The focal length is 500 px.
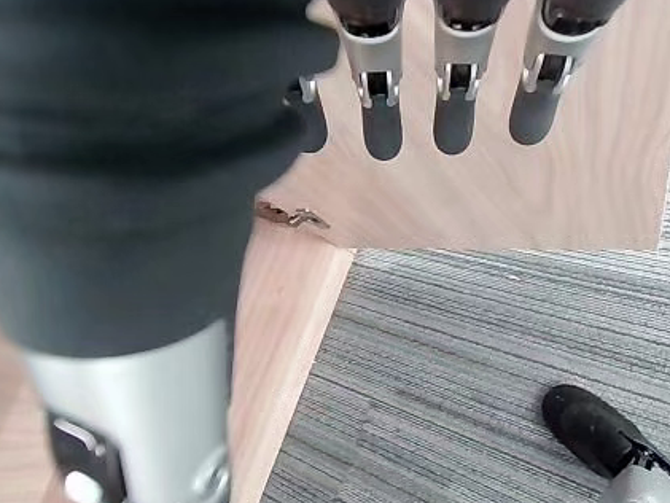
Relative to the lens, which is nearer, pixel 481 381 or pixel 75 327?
pixel 75 327

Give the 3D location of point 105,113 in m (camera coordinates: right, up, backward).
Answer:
(-0.023, 0.013, -0.052)

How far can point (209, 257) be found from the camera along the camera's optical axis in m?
0.065

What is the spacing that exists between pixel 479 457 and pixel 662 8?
0.503 meters

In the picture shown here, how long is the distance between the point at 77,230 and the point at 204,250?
14 millimetres

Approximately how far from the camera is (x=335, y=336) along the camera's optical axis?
29.47 inches

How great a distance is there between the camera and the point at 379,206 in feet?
2.044

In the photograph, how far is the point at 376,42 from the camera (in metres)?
0.144

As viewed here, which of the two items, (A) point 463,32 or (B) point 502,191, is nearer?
(A) point 463,32

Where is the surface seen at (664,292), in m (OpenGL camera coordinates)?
(0.387, -0.048, -0.580)

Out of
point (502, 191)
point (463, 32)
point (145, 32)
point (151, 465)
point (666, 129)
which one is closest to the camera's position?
point (145, 32)

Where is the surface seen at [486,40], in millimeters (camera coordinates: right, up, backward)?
(44, 60, -148)

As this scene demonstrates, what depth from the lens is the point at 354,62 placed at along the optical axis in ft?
0.515

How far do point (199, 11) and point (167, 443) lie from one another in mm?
56

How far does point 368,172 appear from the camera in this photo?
53.9 cm

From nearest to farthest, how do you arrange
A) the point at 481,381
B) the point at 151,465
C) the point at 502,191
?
the point at 151,465 < the point at 502,191 < the point at 481,381

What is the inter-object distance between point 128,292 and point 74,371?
14 mm

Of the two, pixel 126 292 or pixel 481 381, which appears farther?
pixel 481 381

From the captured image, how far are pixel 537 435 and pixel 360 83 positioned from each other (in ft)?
1.791

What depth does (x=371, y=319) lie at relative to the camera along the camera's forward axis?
733 mm

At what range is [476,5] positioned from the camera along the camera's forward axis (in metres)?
0.126

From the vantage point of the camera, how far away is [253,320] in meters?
0.676
